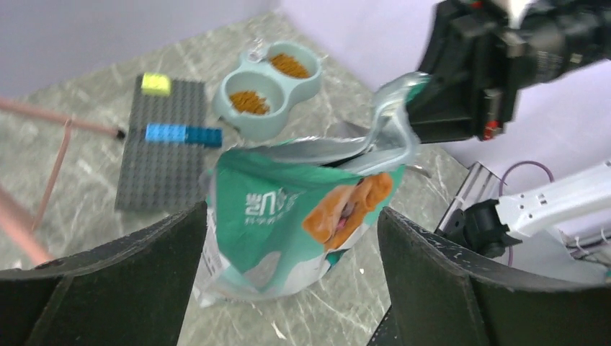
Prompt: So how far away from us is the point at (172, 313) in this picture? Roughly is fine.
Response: Somewhere near 11 centimeters.

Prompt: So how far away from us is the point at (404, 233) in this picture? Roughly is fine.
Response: Somewhere near 11 centimeters.

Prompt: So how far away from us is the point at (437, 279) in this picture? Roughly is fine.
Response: Somewhere near 8 centimeters.

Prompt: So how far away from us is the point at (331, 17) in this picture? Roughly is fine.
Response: Somewhere near 84 centimeters.

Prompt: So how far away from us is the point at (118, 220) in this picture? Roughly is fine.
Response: Somewhere near 47 centimeters.

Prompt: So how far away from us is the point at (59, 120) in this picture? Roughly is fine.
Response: Somewhere near 53 centimeters.

